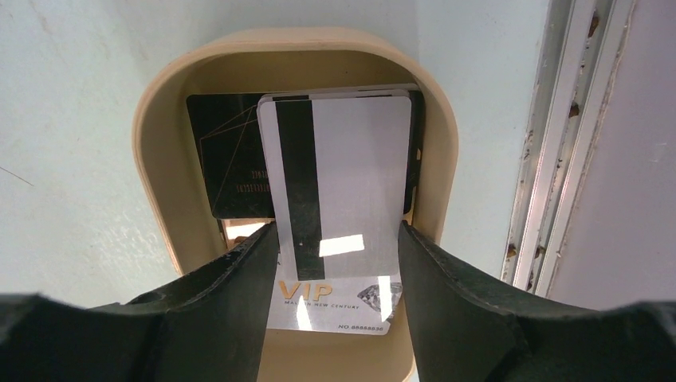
To swap the black card at x=227, y=167 and the white credit card at x=351, y=159, which way should someone at the camera slide the white credit card at x=351, y=159, right or left? left
Suppose the camera were aimed squarely at the black card at x=227, y=167. Which way, right or left, should it pan to center the silver VIP card at x=335, y=306? right
Where would you grab the beige tray at x=151, y=159, its right or left side, to pull it in toward the middle of the image? right
If this photo were cropped to just its left half, would most of the beige tray at x=151, y=159 survive the crop? yes
In pixel coordinates where y counts downward from the top row, which of the silver VIP card at x=335, y=306 or the white credit card at x=351, y=159 has the smaller y value? the white credit card
Viewing this photo on a small screen that starts at the top and scrolls down, which of the black card at x=227, y=167 or the silver VIP card at x=335, y=306 comes into view last? the silver VIP card
